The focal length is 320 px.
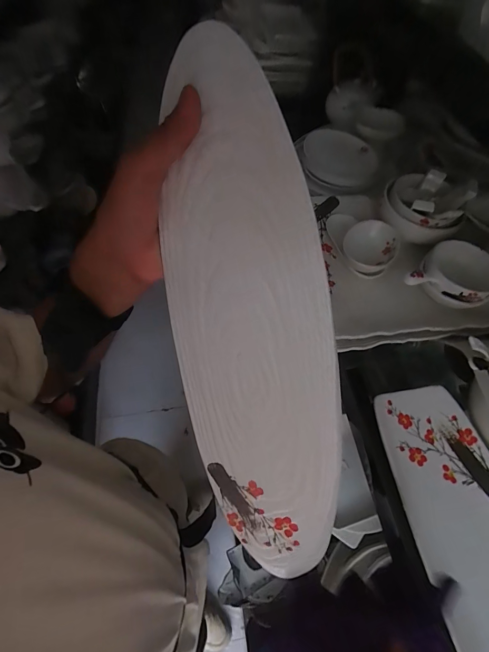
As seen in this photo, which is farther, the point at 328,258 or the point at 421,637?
the point at 328,258

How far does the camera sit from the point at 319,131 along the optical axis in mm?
792

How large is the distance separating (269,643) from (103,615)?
3.234ft

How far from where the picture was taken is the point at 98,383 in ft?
4.886

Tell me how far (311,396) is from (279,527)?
141 millimetres

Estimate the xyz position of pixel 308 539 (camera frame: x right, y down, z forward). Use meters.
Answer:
(0.057, 0.189, 0.282)

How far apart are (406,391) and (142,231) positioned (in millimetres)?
450

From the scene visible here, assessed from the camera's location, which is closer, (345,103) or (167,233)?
(167,233)

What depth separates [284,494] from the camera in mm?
271

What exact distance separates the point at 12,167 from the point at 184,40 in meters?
1.288

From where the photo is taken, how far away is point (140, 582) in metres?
0.275

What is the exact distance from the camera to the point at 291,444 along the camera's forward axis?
0.255 meters

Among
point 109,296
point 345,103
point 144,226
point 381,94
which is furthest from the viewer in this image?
point 381,94

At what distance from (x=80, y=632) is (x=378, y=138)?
99.4cm

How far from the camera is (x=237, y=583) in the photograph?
0.987m

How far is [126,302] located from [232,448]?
6.12 inches

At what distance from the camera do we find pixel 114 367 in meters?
1.480

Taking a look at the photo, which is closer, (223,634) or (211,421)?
(211,421)

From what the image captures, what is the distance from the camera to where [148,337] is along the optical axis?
1439mm

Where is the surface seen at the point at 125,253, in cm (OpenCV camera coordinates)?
(-8.3, -5.1, 22.2)

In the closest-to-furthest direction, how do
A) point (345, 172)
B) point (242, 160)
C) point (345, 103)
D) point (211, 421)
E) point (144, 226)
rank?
1. point (242, 160)
2. point (144, 226)
3. point (211, 421)
4. point (345, 172)
5. point (345, 103)

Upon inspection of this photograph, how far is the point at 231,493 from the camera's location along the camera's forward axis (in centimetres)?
29.3

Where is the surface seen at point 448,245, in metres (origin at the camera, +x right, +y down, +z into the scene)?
(0.342, -0.136, 0.535)
